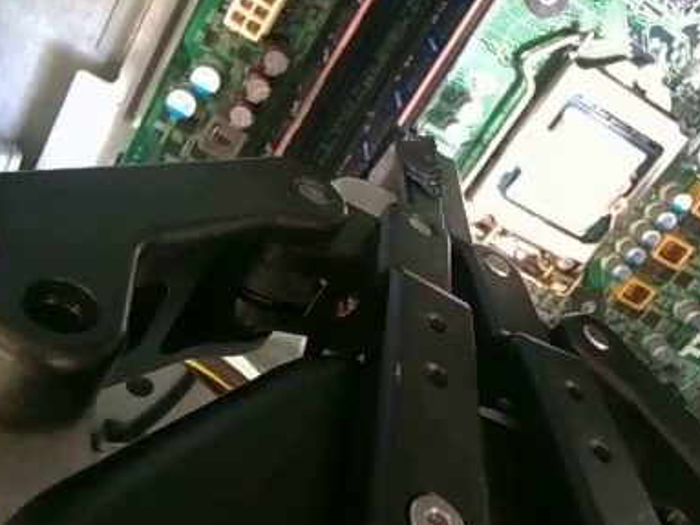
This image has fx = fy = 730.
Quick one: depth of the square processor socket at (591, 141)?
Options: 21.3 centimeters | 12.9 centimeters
21.3 centimeters
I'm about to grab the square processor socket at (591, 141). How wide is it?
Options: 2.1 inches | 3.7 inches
2.1 inches
